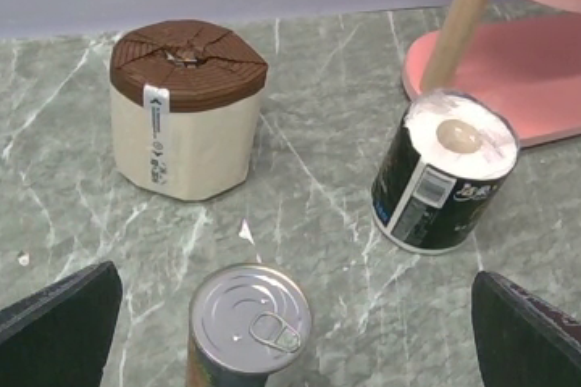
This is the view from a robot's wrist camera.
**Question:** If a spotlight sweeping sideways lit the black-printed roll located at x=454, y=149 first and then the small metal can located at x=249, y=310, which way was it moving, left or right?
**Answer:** Left.

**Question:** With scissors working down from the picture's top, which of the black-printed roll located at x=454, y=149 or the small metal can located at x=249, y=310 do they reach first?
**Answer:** The black-printed roll.

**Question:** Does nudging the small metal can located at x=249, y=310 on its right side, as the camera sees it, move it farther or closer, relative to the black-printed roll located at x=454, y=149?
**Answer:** Farther.

